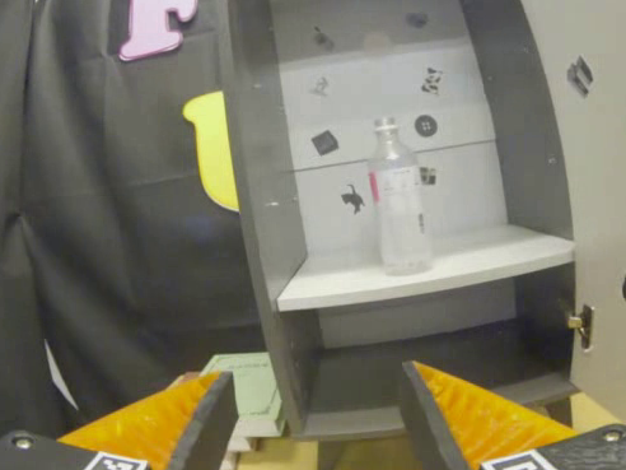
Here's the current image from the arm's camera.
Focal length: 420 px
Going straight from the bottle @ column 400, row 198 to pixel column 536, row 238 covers 22.6 centimeters.
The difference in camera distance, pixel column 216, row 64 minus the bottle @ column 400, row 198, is 42.6 centimeters.
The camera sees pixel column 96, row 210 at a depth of 92.7 centimeters.
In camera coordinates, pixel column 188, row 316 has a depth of 94.2 centimeters.
